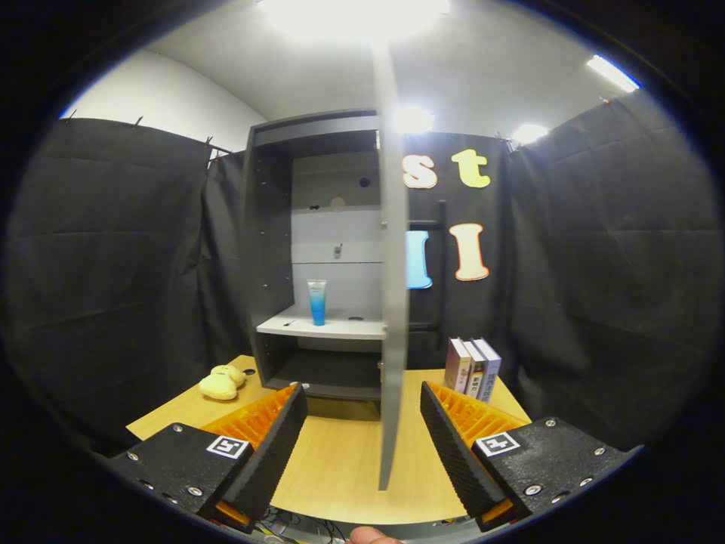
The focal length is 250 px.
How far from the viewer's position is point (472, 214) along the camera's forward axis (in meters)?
1.095

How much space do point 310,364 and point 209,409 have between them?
0.402 metres

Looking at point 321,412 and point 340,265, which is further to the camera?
point 340,265

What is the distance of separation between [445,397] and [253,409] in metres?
0.106

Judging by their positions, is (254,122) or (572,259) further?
(254,122)

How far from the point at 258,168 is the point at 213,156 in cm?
102.7

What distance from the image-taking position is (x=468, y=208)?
1097 millimetres

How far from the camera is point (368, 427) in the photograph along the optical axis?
1.816ft

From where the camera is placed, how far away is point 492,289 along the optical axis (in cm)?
108.2

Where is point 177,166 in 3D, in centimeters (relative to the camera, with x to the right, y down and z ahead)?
(-98.8, -65.8, 92.1)

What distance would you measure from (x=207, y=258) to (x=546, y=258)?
163.2 cm

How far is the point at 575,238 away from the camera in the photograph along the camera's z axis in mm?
712

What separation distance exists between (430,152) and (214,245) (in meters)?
1.236

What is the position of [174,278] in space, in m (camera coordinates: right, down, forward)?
(-0.916, 0.024, 0.956)

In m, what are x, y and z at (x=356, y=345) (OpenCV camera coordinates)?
(-0.023, 0.290, 0.817)

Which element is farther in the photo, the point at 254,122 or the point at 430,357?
the point at 254,122

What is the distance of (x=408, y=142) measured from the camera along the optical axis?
112.7 centimetres

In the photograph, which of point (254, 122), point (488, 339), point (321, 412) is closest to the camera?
point (321, 412)

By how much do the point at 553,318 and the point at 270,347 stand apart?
1095mm

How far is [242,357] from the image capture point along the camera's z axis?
38.59 inches

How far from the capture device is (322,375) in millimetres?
660

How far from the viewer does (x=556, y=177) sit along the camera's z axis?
2.524 feet

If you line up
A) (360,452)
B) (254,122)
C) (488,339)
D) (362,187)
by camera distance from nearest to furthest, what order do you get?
1. (360,452)
2. (362,187)
3. (488,339)
4. (254,122)
